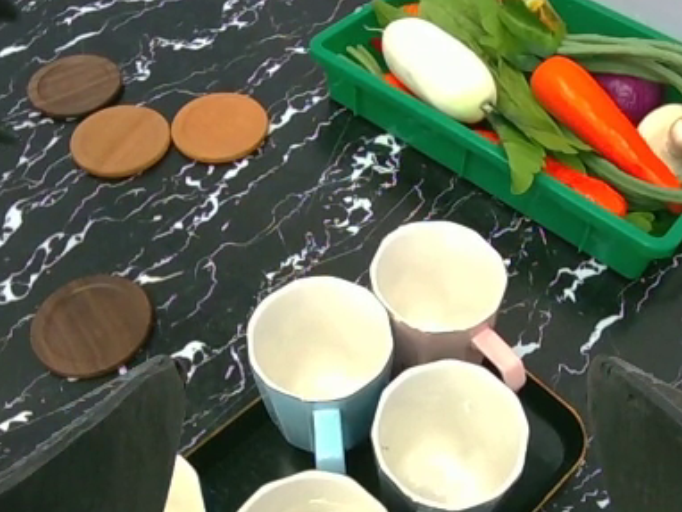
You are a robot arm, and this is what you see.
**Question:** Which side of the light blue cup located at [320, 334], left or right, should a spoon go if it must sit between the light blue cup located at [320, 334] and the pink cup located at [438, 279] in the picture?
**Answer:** Right

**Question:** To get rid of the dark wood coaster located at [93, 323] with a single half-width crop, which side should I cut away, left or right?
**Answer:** Left

